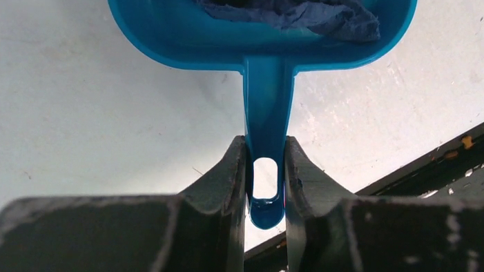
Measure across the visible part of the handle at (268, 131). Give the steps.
Actual size ≈ 7.4 cm
Edges: (268, 56), (268, 228)
Size in pixels = 228 - 56 = 172 px
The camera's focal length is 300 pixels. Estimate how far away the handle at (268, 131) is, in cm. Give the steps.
Distance = focal length · actual size / size in pixels = 300 · 7.4 / 172 = 12.9 cm
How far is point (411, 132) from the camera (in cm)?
19.5
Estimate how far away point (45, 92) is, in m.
0.164
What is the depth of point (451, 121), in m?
0.196
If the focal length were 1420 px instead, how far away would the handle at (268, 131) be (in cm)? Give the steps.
Distance = focal length · actual size / size in pixels = 1420 · 7.4 / 172 = 61.1 cm
